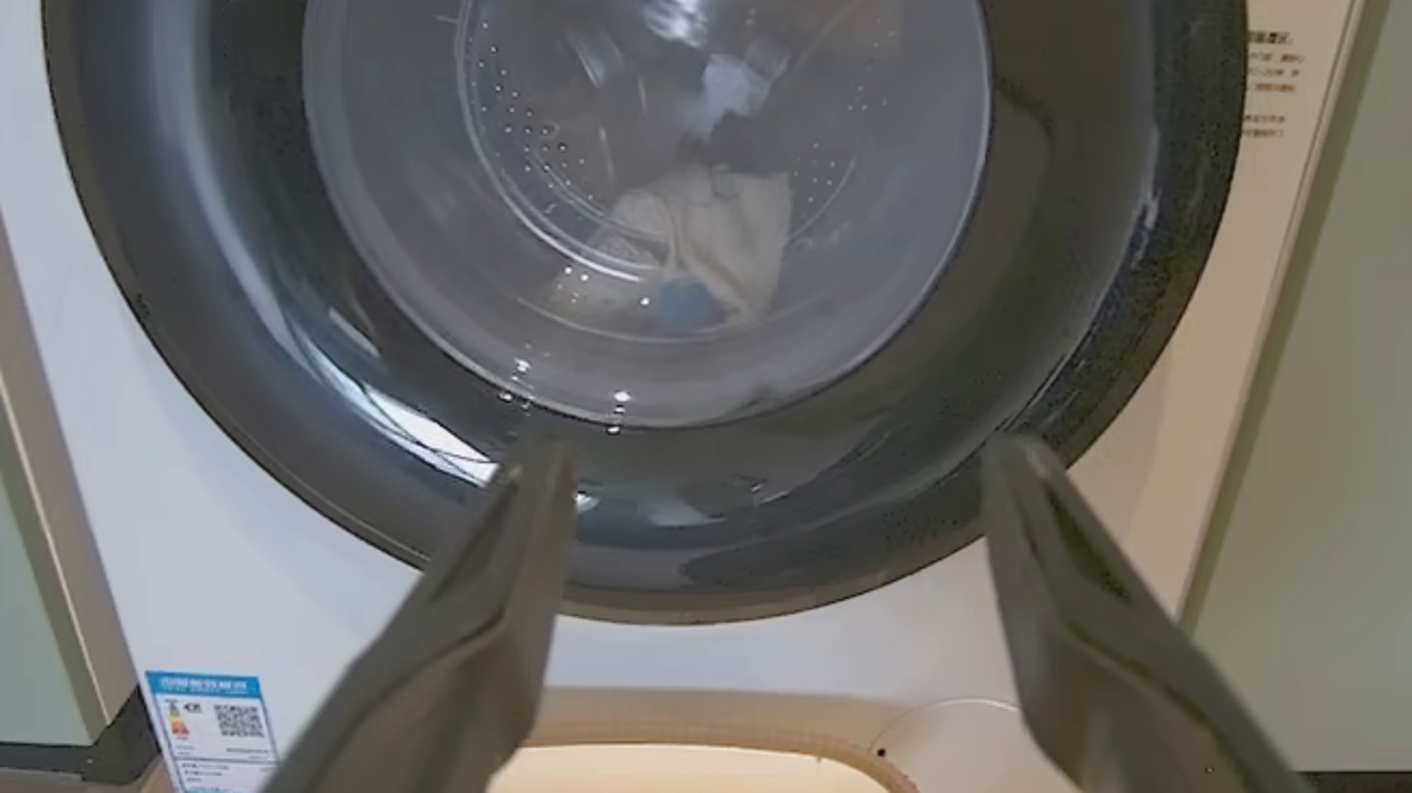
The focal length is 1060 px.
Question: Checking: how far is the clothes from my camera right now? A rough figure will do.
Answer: The camera is 50 centimeters from the clothes.

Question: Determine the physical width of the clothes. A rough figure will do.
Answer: roughly 9 centimeters

